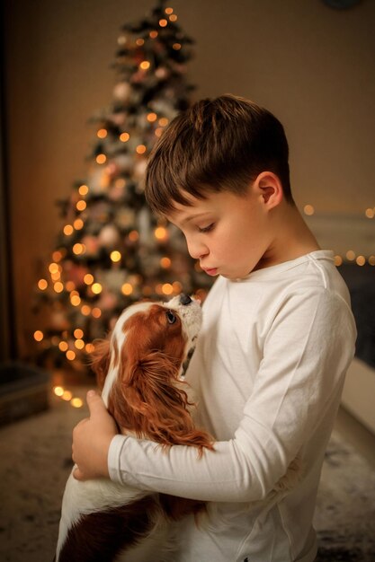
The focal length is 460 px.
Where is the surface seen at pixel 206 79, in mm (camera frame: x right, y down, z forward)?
(131, -1403, 3188)

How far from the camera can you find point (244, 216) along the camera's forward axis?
2.78 feet

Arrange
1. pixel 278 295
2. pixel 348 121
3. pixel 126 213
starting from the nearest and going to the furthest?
pixel 278 295 < pixel 348 121 < pixel 126 213

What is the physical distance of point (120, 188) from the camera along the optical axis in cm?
265

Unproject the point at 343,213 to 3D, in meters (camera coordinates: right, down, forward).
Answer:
(1.14, -0.49, 3.34)

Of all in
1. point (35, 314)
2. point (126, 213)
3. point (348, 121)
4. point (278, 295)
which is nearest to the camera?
point (278, 295)

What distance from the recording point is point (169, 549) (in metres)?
0.95

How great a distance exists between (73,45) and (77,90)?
0.27m

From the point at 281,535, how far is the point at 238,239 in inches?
22.8

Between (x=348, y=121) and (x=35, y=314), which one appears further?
(x=35, y=314)

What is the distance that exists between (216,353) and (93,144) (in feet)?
7.00

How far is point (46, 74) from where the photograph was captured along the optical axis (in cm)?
306

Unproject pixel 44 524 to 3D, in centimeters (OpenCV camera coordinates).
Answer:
(-51, 86, 162)

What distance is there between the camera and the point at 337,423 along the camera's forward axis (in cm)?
238

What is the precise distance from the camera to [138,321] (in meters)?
0.98

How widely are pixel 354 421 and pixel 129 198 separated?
169 cm

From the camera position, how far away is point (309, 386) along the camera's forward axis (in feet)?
2.49

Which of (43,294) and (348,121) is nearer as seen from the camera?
(348,121)

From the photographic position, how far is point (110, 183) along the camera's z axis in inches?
107

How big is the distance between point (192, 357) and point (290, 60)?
2.33m

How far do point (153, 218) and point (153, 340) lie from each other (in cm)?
177

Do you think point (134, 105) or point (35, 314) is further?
point (35, 314)

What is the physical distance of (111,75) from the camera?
121 inches
